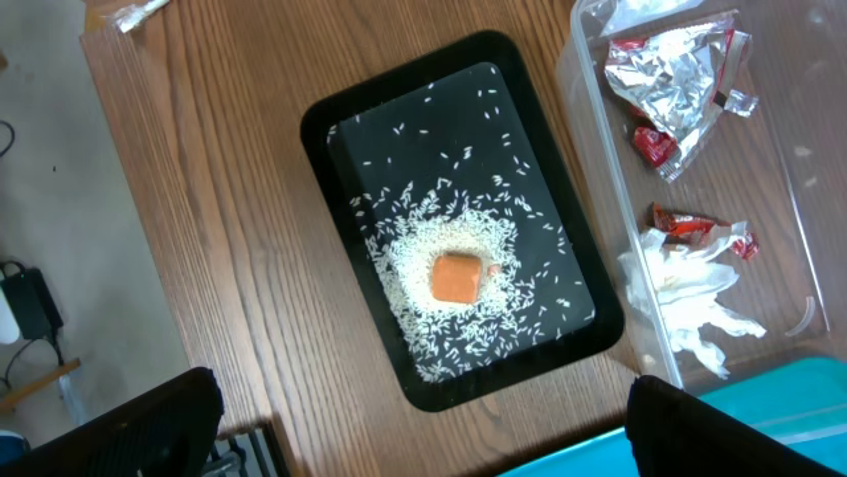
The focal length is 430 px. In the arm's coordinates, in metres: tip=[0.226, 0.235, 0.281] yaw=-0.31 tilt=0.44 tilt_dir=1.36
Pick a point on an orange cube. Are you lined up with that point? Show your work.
Orange cube: at (457, 270)
Where the gripper would land: (437, 275)
Gap right in the image ≈ 0.016 m
Gap up in the image ≈ 0.004 m
Image right, in the arm's axes = (cos(yaw), sin(yaw)) = (cos(-0.31), sin(-0.31)) = (0.952, -0.305)
Image up, in the arm's axes = (-sin(yaw), cos(yaw)) = (0.305, 0.952)
Move = gap right * image right + gap up * image up = 0.016 * (0.952, -0.305) + 0.004 * (0.305, 0.952) = (0.016, -0.001) m
Target = tip + move = (0.226, 0.235) + (0.016, -0.001) = (0.242, 0.234) m
Distance to move = sqrt(0.016^2 + (-0.001)^2) = 0.016 m
Lined up (within 0.02 m)? 0.016 < 0.02, so yes
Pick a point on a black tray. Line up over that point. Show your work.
Black tray: at (486, 47)
Where the gripper would land: (437, 275)
Gap right in the image ≈ 0.040 m
Gap up in the image ≈ 0.194 m
Image right, in the arm's axes = (cos(yaw), sin(yaw)) = (cos(-0.31), sin(-0.31)) = (0.952, -0.305)
Image up, in the arm's axes = (-sin(yaw), cos(yaw)) = (0.305, 0.952)
Move = gap right * image right + gap up * image up = 0.040 * (0.952, -0.305) + 0.194 * (0.305, 0.952) = (0.097, 0.172) m
Target = tip + move = (0.226, 0.235) + (0.097, 0.172) = (0.323, 0.407) m
Distance to move = sqrt(0.097^2 + 0.172^2) = 0.197 m
Lined up to begin with (within 0.02 m)? 0.197 >= 0.02, so no
